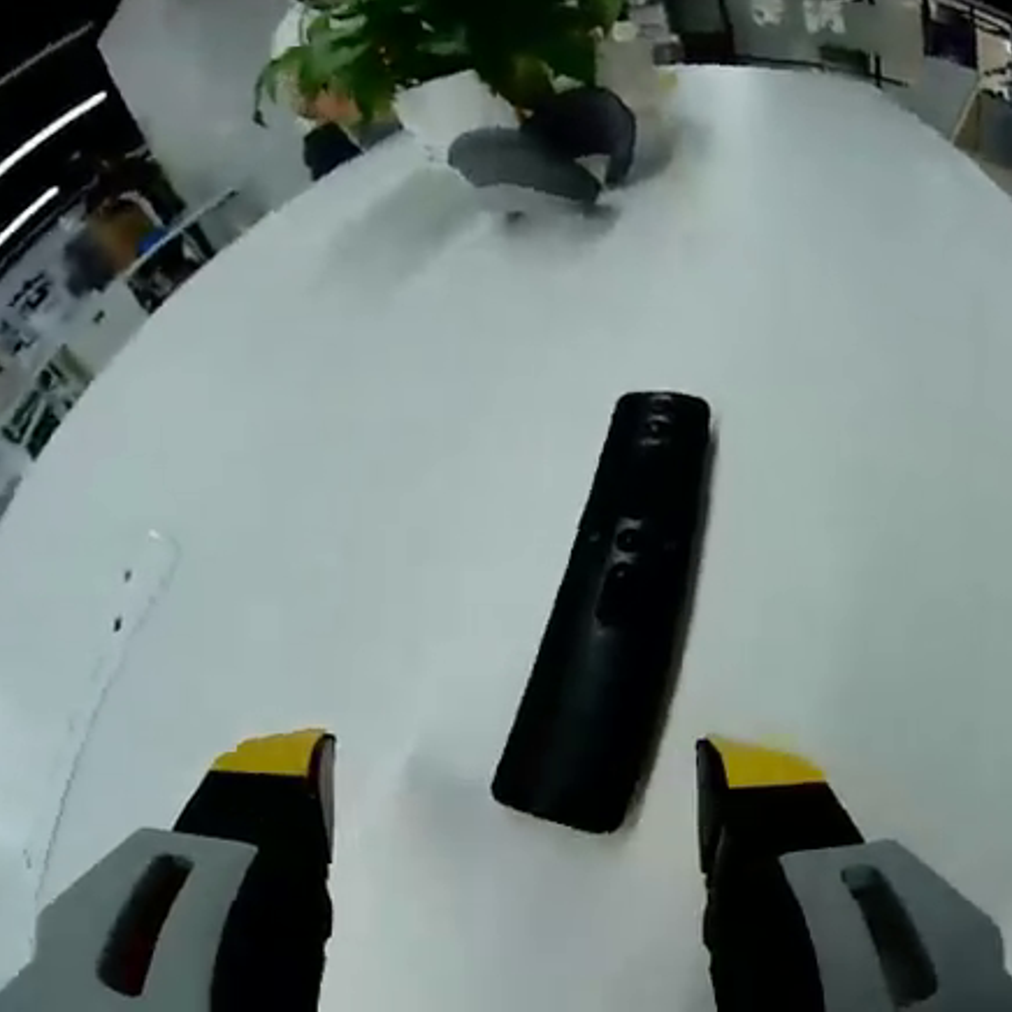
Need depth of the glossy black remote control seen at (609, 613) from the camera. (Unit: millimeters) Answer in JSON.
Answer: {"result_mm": 145}
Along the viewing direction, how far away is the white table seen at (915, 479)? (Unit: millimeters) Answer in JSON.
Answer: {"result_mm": 148}
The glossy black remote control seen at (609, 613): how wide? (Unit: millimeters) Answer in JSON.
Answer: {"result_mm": 43}
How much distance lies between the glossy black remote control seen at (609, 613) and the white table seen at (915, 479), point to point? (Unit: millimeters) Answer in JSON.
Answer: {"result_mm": 136}
